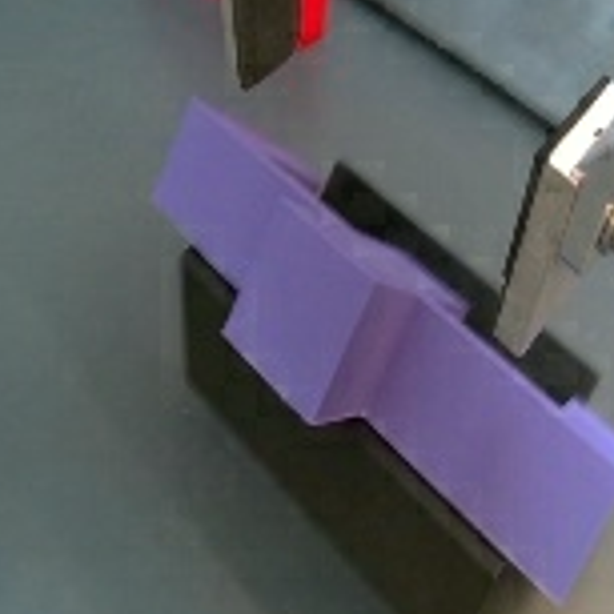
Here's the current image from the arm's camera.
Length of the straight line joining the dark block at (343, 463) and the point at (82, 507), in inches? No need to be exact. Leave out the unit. 4
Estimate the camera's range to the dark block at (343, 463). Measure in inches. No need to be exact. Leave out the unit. 7
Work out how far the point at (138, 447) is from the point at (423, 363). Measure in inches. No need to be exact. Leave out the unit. 4
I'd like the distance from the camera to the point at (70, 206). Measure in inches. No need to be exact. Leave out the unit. 11
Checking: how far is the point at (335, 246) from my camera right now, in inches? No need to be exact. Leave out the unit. 6
